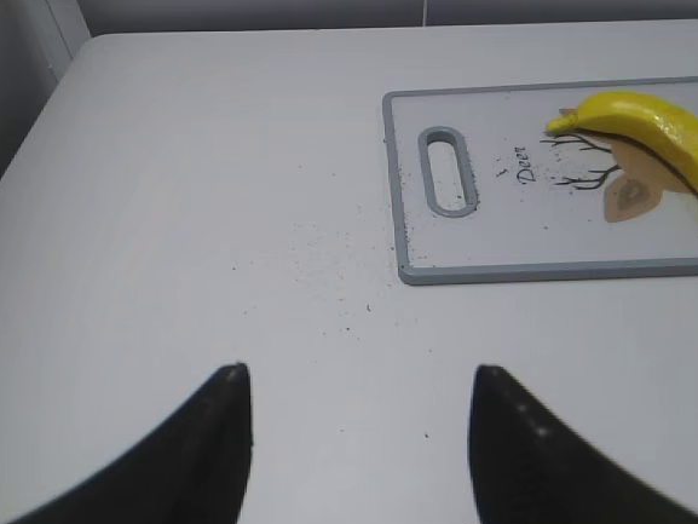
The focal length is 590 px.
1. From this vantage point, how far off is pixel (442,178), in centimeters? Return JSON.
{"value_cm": 49.7}
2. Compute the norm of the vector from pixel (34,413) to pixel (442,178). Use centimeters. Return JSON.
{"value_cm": 34.2}
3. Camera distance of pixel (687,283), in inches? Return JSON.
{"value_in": 16.6}
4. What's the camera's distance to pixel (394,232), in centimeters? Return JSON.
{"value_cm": 46.1}
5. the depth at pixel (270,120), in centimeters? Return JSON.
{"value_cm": 56.2}
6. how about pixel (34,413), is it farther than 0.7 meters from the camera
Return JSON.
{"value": false}
